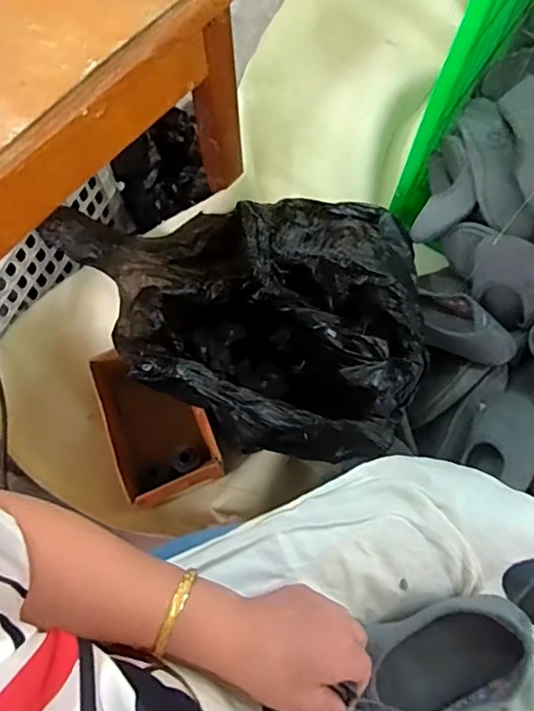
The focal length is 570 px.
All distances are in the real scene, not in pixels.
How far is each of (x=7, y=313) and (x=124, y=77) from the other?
47.3 cm

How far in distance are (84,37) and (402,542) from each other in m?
0.538

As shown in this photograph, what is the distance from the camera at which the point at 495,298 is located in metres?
0.846

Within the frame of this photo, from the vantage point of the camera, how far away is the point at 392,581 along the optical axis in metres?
0.499

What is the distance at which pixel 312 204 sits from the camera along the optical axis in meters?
0.944

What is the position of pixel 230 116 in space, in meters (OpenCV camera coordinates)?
(-0.047, -0.316, 0.745)

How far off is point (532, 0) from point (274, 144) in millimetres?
508

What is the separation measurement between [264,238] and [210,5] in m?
0.317

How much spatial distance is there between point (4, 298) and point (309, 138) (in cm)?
66.7

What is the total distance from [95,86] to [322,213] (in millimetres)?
498

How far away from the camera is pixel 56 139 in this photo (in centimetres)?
50.9

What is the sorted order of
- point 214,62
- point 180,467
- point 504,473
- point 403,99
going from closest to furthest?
point 214,62, point 504,473, point 180,467, point 403,99

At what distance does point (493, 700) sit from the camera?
0.479m

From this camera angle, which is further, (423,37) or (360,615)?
(423,37)

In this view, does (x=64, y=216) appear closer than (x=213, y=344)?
Yes

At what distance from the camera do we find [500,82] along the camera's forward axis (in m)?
0.984

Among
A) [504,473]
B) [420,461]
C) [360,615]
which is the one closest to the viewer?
[360,615]

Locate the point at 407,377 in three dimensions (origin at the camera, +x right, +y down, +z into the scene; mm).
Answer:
(177, 28, 705)

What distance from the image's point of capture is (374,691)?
453mm

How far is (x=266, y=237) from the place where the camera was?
0.818 m

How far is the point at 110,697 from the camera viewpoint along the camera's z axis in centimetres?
26.1

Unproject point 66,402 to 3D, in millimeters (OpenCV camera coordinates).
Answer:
(-324, 76, 937)

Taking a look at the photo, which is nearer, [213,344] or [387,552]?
[387,552]
